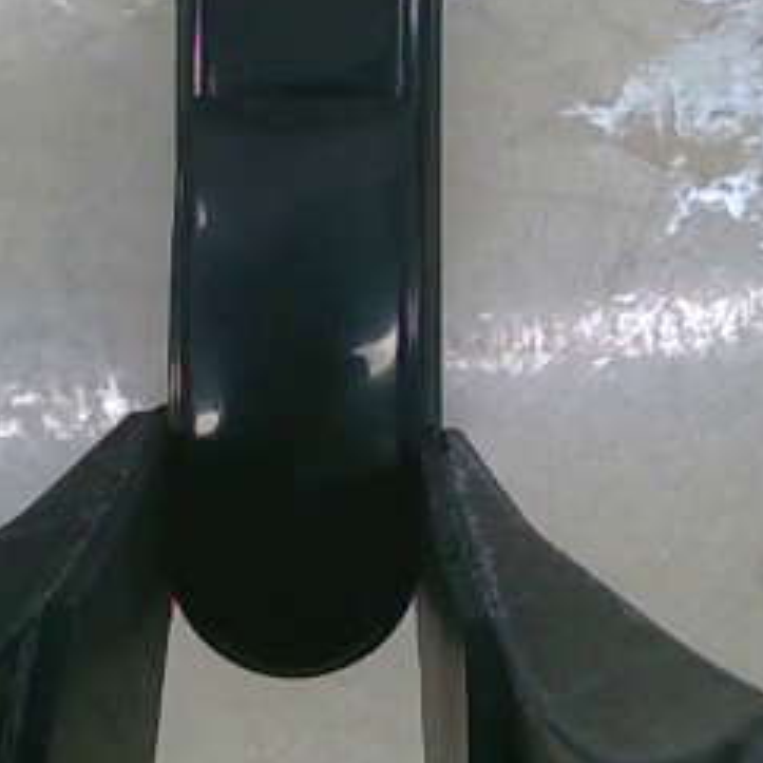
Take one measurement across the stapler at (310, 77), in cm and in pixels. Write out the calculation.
Real span ≈ 3.0 cm
Opposite edges: (178, 77), (438, 77)
Apparent span = 438 - 178 = 260 px
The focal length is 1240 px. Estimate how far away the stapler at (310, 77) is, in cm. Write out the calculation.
Depth = focal length × real span / apparent span = 1240 × 3.0 / 260 = 14.3 cm
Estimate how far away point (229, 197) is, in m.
0.138
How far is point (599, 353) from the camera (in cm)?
20.3
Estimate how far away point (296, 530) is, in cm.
13.8
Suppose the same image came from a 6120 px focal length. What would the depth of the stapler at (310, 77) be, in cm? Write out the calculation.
Depth = focal length × real span / apparent span = 6120 × 3.0 / 260 = 70.6 cm
